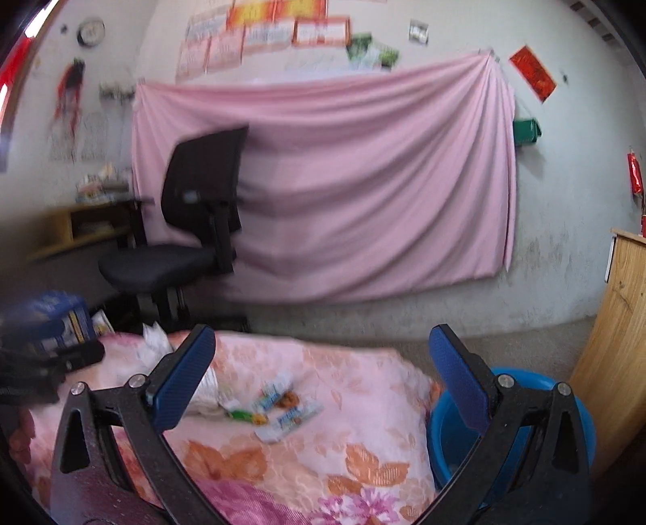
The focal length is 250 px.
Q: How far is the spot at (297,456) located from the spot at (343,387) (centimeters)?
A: 10.9 cm.
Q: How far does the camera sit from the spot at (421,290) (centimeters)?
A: 108.1 cm.
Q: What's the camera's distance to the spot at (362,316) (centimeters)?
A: 113.7 cm.
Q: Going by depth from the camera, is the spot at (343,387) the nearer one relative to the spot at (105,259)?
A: Yes.
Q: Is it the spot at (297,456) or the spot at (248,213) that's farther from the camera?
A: The spot at (248,213).
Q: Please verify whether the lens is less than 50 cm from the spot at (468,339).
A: No.
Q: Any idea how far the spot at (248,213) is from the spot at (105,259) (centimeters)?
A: 62.8 cm.
